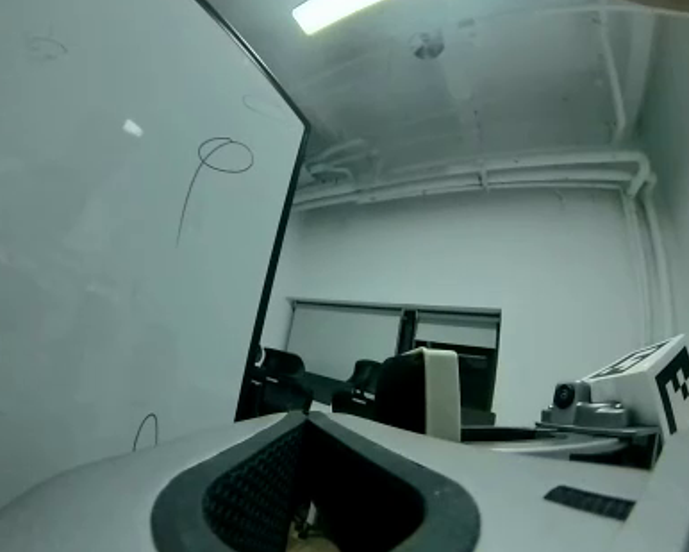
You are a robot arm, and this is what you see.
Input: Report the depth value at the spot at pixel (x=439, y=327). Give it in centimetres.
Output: Estimated at 239.0 cm.
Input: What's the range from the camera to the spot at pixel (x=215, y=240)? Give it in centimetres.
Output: Its depth is about 36.5 cm.
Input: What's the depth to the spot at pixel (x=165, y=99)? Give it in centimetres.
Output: Approximately 27.0 cm.
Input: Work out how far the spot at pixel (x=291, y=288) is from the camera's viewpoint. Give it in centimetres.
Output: 315.2 cm, roughly.
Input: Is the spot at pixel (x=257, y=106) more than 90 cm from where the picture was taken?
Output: no
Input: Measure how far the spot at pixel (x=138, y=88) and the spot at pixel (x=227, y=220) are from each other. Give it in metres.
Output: It comes to 0.224 m.
